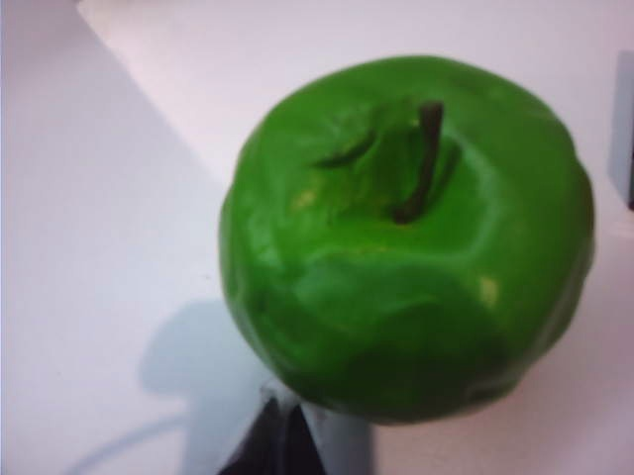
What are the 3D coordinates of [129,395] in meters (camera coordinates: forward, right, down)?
(0.138, -0.060, 0.048)

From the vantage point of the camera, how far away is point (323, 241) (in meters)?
0.074

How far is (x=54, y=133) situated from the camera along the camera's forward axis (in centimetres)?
18.3

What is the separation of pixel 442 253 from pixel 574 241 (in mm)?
24

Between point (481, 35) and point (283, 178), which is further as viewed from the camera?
point (481, 35)

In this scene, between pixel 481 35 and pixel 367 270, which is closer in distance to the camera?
pixel 367 270

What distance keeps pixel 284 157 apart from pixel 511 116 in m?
0.043

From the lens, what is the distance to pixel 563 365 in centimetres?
12.9

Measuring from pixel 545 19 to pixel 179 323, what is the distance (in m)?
0.182

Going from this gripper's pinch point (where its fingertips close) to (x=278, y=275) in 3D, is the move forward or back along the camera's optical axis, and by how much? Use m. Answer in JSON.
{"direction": "back", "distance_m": 0.020}

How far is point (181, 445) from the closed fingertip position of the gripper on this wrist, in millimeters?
53

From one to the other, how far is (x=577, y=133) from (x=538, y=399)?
0.093 metres

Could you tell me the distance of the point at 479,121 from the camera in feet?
0.269

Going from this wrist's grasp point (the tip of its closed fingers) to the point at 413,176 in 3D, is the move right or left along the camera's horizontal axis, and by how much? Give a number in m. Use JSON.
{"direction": "right", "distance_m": 0.025}

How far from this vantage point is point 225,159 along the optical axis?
0.170 m

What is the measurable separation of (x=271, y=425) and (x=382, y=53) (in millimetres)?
151

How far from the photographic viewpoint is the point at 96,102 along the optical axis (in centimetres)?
18.8

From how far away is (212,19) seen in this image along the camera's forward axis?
20.1 cm

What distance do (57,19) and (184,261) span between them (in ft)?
0.482

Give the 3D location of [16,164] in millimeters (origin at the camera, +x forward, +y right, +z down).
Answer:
(178, -122, -29)

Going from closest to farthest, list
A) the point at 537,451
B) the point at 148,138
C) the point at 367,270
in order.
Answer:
the point at 367,270, the point at 537,451, the point at 148,138

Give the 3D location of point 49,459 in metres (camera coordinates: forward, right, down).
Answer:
(0.132, -0.081, 0.065)

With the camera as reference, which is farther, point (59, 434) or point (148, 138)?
point (148, 138)

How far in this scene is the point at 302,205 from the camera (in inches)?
3.03

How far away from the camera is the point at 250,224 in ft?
0.263

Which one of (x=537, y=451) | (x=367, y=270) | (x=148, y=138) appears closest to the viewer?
(x=367, y=270)

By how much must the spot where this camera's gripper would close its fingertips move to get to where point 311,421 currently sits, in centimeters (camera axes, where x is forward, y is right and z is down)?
(3.5, 0.5, 1.5)
